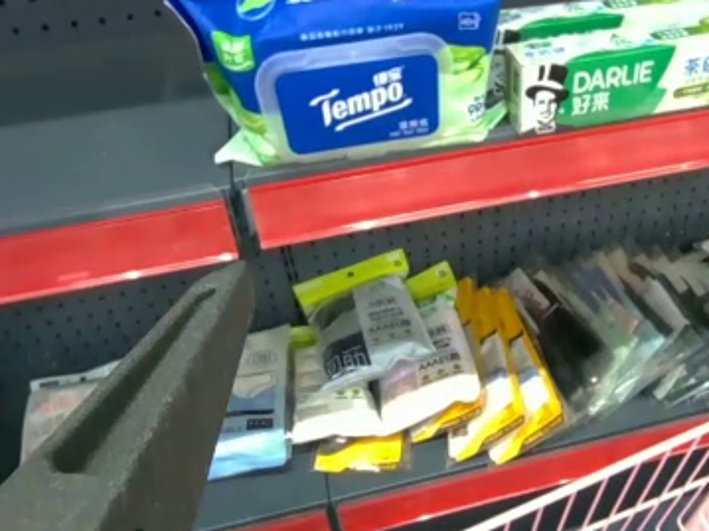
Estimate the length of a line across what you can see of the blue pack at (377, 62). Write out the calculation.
Real span: about 16.9 cm
Opposite edges: (208, 79), (491, 51)
Span in pixels = sqrt((491 - 208)^2 + (79 - 51)^2) = 284 px
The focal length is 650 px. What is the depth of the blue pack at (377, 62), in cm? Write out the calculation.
Depth = focal length * real span / span in pixels = 650 * 16.9 / 284 = 38.7 cm
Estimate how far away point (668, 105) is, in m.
0.458
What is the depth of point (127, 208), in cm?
40.4
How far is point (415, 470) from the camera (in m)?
0.721
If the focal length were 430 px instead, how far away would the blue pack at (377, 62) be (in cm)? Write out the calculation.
Depth = focal length * real span / span in pixels = 430 * 16.9 / 284 = 25.6 cm
